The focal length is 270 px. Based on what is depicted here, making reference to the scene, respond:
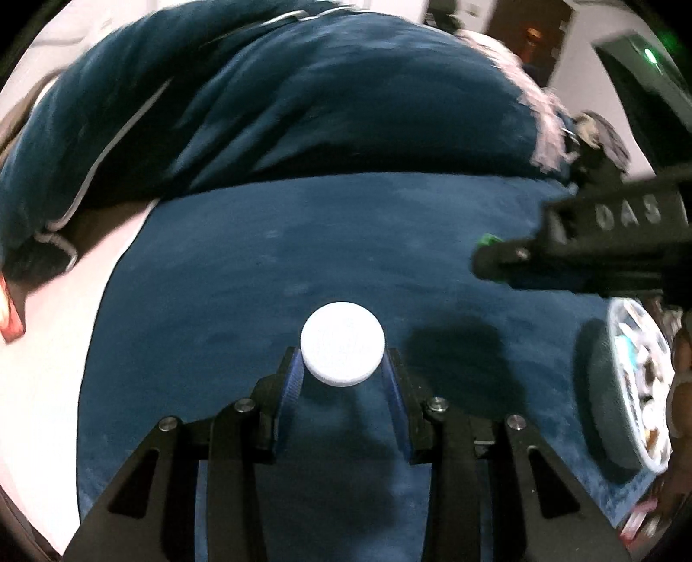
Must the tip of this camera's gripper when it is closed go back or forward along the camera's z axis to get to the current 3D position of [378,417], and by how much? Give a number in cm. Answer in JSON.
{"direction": "forward", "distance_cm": 3.2}

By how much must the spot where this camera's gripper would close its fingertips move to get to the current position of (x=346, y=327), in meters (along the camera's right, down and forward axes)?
(0.001, -0.018, -0.014)

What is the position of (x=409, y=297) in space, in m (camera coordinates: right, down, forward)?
(0.056, 0.008, 0.226)

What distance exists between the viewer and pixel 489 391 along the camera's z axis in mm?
178

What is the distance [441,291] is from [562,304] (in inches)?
6.97

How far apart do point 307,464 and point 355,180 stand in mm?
326

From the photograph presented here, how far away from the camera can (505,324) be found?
0.721 feet

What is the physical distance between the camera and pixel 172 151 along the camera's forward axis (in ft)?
0.878

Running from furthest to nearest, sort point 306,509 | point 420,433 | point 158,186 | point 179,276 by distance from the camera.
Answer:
point 158,186
point 179,276
point 306,509
point 420,433

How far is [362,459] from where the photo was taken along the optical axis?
14.4 centimetres

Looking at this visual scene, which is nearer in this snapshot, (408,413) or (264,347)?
(408,413)

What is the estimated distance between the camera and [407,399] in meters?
0.080

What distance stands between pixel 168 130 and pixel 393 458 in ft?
1.378

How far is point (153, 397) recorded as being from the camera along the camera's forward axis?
0.463 ft

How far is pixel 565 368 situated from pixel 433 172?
34.2 centimetres

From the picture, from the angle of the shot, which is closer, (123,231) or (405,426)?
(405,426)

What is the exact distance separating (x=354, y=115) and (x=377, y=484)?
0.408 metres

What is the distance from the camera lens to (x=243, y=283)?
0.700 feet

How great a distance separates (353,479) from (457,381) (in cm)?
10.6

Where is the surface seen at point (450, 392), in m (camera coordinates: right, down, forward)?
(0.079, 0.078, 0.176)

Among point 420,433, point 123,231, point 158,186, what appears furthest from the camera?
point 158,186

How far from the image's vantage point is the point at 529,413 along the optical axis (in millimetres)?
164

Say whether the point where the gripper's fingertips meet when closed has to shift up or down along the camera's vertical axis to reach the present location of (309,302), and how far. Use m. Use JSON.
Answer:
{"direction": "up", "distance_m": 0.023}

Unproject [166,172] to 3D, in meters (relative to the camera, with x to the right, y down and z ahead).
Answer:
(-0.251, -0.163, 0.286)

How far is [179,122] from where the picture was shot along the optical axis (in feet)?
0.795

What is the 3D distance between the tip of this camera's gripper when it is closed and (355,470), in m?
0.081

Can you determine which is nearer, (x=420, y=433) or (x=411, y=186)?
(x=420, y=433)
